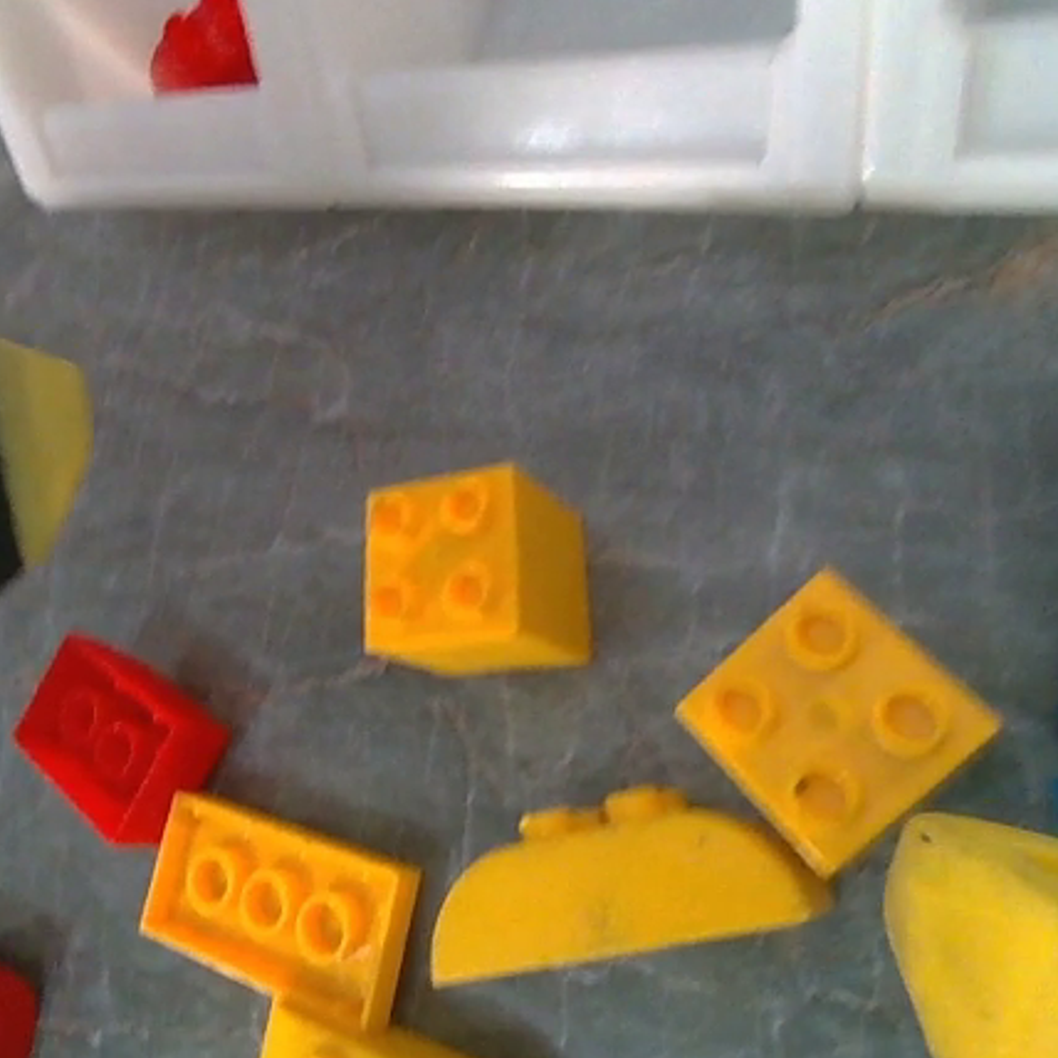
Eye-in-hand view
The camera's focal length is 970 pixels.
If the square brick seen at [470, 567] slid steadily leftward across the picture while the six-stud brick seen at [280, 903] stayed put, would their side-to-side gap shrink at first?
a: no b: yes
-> b
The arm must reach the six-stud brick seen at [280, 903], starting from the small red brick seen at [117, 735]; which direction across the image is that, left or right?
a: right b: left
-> a
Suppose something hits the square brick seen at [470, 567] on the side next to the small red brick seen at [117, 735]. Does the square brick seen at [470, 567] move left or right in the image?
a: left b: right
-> b
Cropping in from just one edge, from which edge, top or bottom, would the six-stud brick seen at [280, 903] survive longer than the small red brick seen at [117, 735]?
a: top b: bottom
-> a
